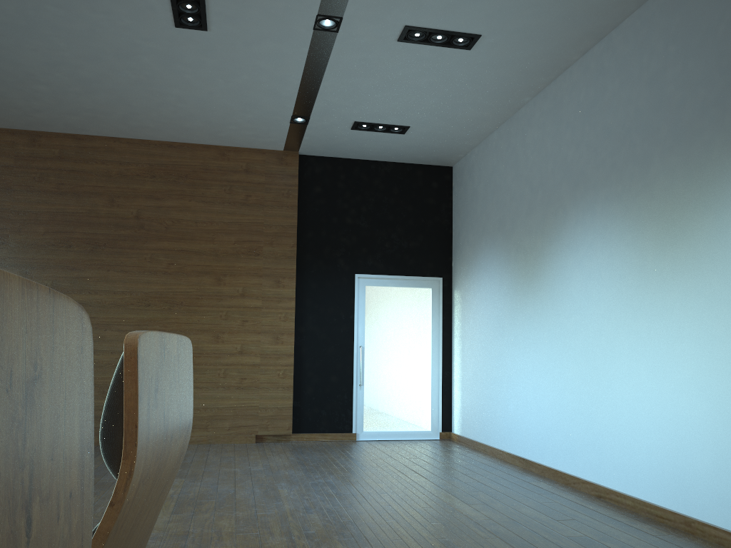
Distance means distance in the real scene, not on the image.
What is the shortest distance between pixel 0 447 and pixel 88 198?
26.6 feet

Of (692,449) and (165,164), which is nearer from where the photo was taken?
(692,449)

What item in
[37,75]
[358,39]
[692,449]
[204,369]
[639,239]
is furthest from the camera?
[204,369]

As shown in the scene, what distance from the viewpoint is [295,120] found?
23.4 feet

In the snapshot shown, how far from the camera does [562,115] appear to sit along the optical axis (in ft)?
19.0

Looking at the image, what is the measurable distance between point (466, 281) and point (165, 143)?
415cm

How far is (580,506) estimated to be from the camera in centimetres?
470

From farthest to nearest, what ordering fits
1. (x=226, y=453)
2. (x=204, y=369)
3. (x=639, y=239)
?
(x=204, y=369) > (x=226, y=453) > (x=639, y=239)

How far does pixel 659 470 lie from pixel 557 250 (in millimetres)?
2218

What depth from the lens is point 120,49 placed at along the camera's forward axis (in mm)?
5495

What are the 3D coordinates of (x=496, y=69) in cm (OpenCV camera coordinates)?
(120, -213, 577)

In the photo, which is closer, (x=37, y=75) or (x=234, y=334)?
(x=37, y=75)

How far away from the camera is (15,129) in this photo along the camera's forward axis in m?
7.50

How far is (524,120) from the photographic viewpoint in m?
6.57

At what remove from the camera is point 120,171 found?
25.3ft

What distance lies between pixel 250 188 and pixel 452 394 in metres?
3.78

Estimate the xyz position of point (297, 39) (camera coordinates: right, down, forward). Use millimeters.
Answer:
(-569, -2201, 5277)

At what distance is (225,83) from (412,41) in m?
1.96

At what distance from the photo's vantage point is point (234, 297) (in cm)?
787

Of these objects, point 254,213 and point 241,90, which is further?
point 254,213

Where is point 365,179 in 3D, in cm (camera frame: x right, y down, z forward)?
(0, -165, 845)

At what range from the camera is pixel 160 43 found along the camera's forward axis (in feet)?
17.7

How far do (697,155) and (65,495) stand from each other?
451 centimetres
